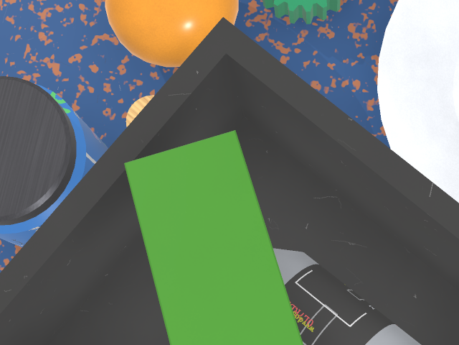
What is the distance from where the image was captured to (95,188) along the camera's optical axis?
45.0 centimetres

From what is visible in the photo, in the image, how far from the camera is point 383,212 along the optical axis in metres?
0.508

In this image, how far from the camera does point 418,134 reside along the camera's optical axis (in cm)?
54.9

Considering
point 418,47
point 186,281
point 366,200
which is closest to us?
point 186,281

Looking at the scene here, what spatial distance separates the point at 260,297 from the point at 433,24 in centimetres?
23.3

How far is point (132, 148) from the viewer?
1.483ft

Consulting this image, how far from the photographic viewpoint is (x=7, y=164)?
0.466m

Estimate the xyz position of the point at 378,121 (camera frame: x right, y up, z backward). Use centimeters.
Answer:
(8.4, 2.9, -56.7)

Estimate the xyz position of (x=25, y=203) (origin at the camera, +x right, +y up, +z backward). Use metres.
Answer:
(-0.093, -0.014, -0.461)

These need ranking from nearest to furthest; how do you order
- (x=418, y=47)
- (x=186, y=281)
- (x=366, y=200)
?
(x=186, y=281) → (x=366, y=200) → (x=418, y=47)

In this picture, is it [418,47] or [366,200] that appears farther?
[418,47]

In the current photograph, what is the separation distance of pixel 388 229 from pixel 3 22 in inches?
10.08

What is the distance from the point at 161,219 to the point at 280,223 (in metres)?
0.150

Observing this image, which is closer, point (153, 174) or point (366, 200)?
point (153, 174)

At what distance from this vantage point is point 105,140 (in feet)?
1.898

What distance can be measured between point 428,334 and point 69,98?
24.2 centimetres

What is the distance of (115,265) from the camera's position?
557mm

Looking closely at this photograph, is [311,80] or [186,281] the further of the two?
[311,80]

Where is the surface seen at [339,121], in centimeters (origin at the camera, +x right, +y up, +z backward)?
(4.9, 2.3, -44.6)

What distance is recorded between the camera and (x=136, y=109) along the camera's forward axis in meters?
0.528

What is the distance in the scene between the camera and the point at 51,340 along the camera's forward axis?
1.819 ft

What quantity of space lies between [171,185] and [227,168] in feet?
0.082

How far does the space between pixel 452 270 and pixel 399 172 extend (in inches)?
3.52
